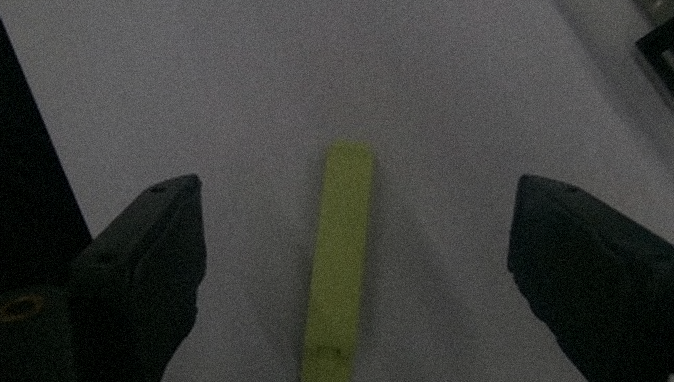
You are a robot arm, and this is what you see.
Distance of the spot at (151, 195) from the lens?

3.4 inches

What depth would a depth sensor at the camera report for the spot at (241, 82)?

5.4 inches

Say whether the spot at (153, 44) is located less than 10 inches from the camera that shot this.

yes

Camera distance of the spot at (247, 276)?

5.1 inches

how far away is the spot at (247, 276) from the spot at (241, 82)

2.3 inches

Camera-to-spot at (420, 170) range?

5.3 inches

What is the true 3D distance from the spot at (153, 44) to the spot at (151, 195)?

2.9 inches

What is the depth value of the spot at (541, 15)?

5.6 inches

